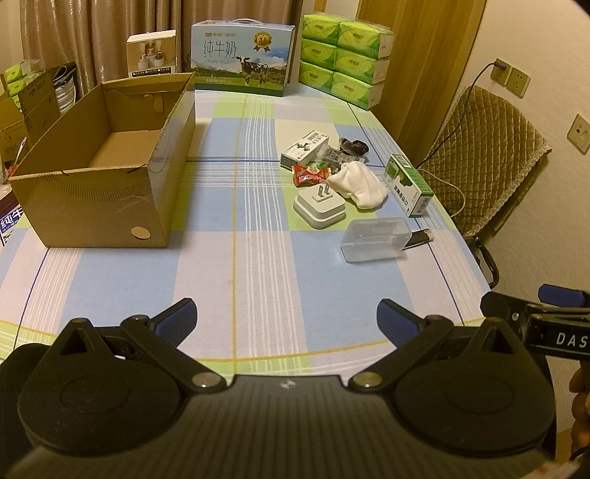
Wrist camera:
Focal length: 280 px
Q1. Sorting detections by x ascending, would the green carton near (408,184) come before or after an object sitting exactly at the image centre? Return JSON.
A1. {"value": "after"}

Q2. Which direction, right or left, would you tug the small white box near (151,53) to get it nearer the middle of the image? Return JSON.
A2. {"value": "right"}

Q3. Would the left arm have the shorter reach to the green carton near (408,184), if arms stood at the photo's left and right edges? Return JSON.
A3. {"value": "no"}

